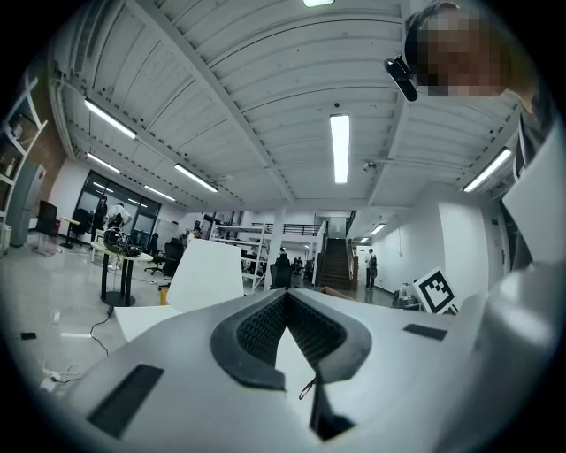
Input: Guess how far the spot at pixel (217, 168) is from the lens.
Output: 110.4 inches
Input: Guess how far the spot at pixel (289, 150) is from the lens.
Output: 83.3 inches
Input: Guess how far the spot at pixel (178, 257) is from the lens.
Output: 97.1 inches
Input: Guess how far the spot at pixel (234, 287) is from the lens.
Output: 12.1 inches
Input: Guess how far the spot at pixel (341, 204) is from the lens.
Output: 127.8 inches
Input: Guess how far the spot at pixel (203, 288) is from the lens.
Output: 10.3 inches
